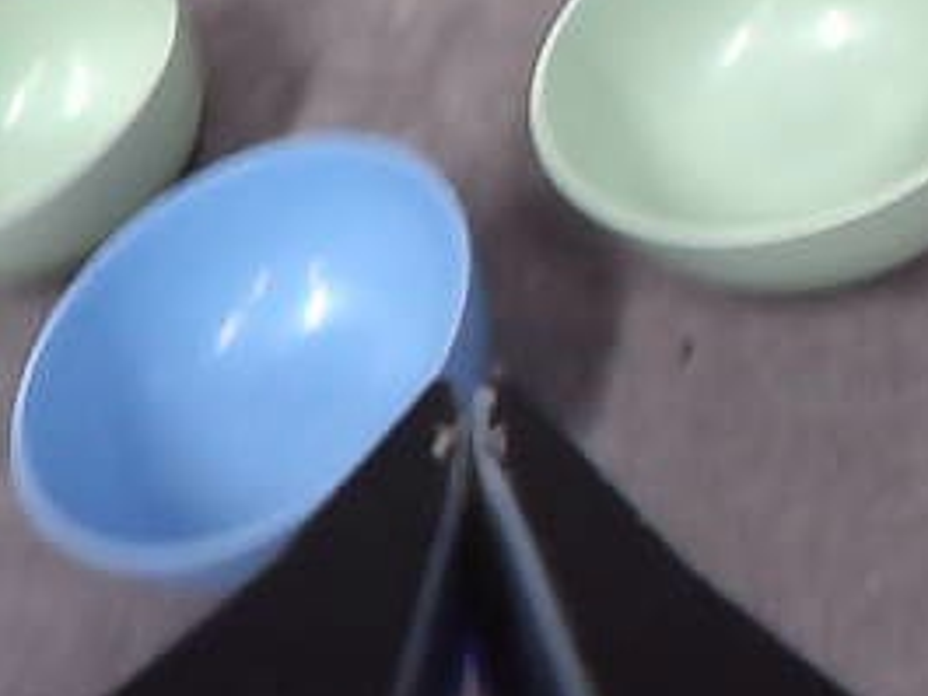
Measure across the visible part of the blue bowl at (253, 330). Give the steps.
Actual span ≈ 13.6 cm
Edges: (36, 526), (447, 183)
Span in the image = √((447 − 36)² + (526 − 183)²) = 535 px
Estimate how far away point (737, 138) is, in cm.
46.1
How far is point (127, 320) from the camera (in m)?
0.470
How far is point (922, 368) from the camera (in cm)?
38.8
